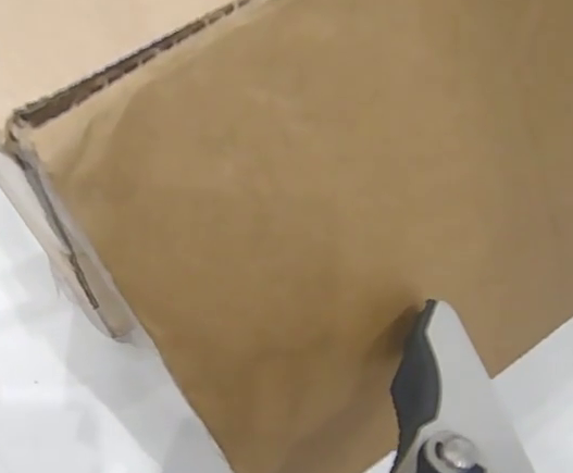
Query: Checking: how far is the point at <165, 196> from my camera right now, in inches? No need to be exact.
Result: 4 in
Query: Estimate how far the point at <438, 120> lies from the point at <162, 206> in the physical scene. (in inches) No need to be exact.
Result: 3 in
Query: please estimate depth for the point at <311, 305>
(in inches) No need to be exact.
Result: 5 in
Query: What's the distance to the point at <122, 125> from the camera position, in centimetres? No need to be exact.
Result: 9 cm
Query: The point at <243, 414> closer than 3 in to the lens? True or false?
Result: false
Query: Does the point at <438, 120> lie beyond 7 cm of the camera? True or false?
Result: true
